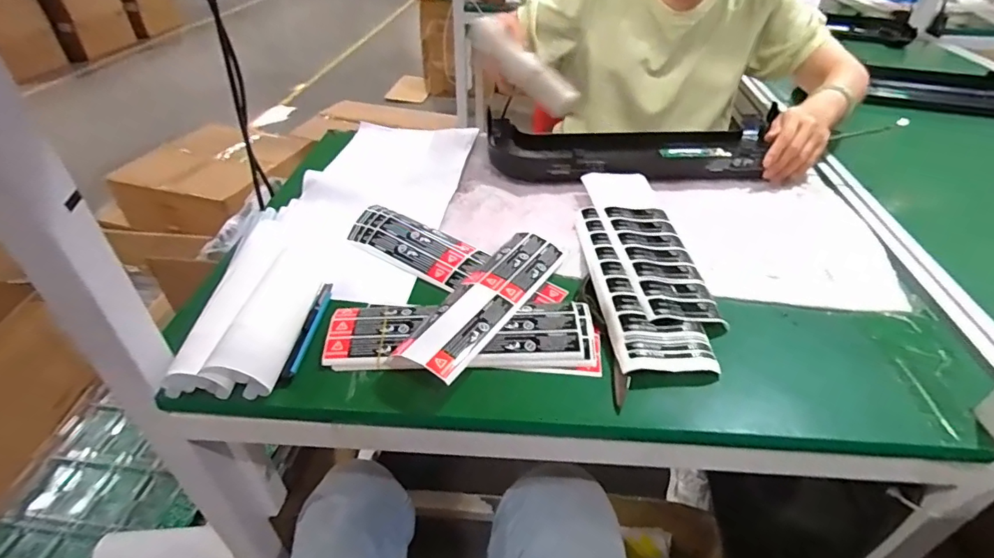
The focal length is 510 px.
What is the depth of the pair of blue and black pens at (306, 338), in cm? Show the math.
Opposite edges: (330, 284), (284, 381)
Physical size: about 11.0 cm
Apparent size = sqrt((330 - 284)^2 + (381 - 284)^2) = 107 px
Depth = focal length * physical size / apparent size = 510 * 11.0 / 107 = 52.4 cm
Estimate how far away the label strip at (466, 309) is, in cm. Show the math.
Opposite edges: (546, 239), (421, 368)
Physical size: about 18.8 cm
Apparent size = sqrt((546 - 421)^2 + (368 - 239)^2) = 180 px
Depth = focal length * physical size / apparent size = 510 * 18.8 / 180 = 53.3 cm
